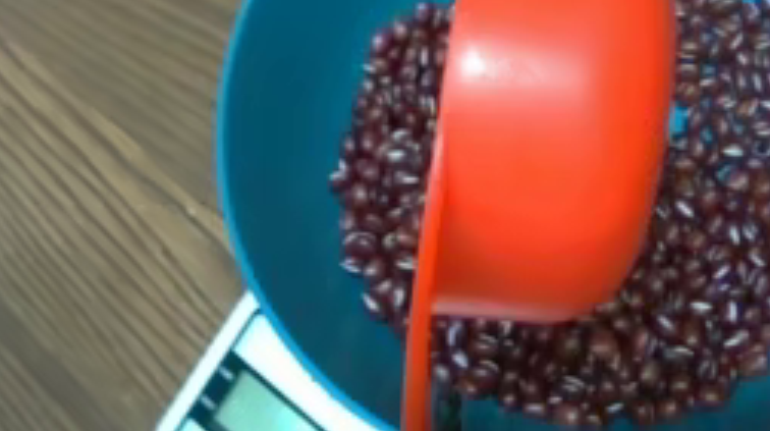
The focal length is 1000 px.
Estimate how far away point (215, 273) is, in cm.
33.5
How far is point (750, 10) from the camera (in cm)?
26.7
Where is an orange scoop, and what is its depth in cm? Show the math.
Location: (554, 108)
Edge pixels: (432, 166), (653, 199)
Apparent size = √((653 − 432)² + (199 − 166)²) = 223 px
Physical size ≈ 3.0 cm
Distance from the camera = focal length × physical size / apparent size = 1000 × 3.0 / 223 = 13.5 cm
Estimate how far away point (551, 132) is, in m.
0.123
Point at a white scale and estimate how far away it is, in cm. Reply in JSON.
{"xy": [255, 417], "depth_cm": 29.8}
